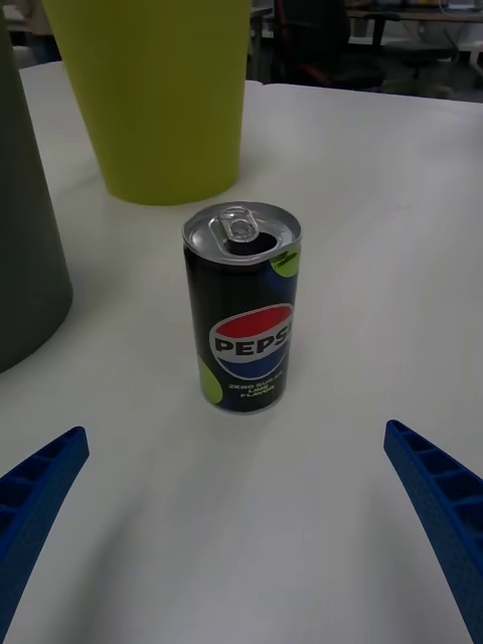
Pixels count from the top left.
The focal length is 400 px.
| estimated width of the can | 4.7 cm |
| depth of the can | 16.0 cm |
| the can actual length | 11.1 cm |
